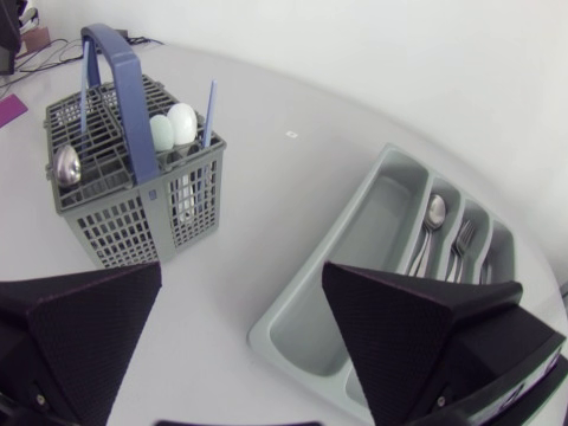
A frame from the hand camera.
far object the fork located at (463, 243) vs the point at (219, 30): the point at (219, 30)
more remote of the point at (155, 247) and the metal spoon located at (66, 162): the point at (155, 247)
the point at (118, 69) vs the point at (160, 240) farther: the point at (160, 240)
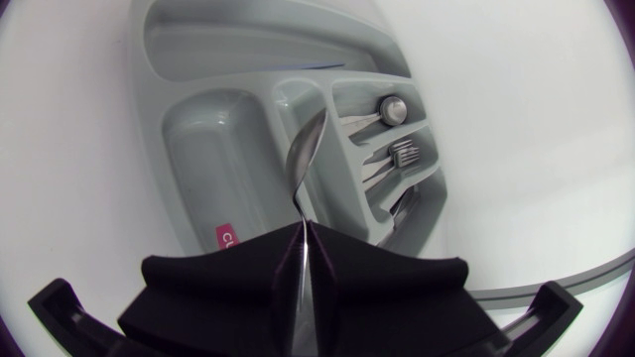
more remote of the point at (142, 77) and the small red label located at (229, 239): the small red label located at (229, 239)
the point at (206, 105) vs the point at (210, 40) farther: the point at (210, 40)
